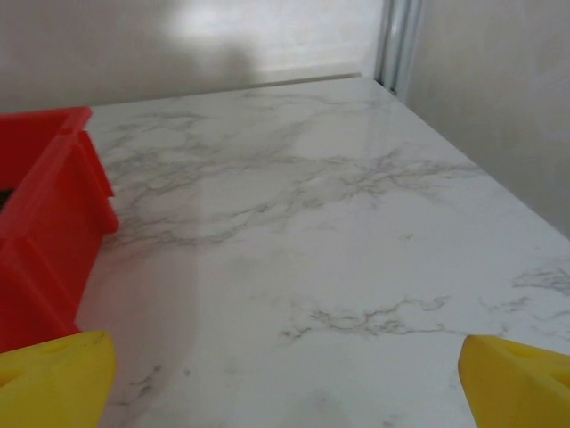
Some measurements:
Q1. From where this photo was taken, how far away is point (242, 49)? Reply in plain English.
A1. From where the picture was taken, point (242, 49) is about 442 millimetres away.

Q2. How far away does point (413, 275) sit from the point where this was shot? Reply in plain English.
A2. From the look of it, point (413, 275) is 215 millimetres from the camera.

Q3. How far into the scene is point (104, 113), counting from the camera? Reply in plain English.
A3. Relative to the camera, point (104, 113) sits at a depth of 396 millimetres.

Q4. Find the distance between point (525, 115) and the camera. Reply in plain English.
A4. Point (525, 115) has a depth from the camera of 304 millimetres.

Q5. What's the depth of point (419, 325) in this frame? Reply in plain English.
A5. Seen from the camera, point (419, 325) lies at a depth of 189 millimetres.

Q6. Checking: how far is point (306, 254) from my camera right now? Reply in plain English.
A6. The distance from the camera to point (306, 254) is 229 millimetres.

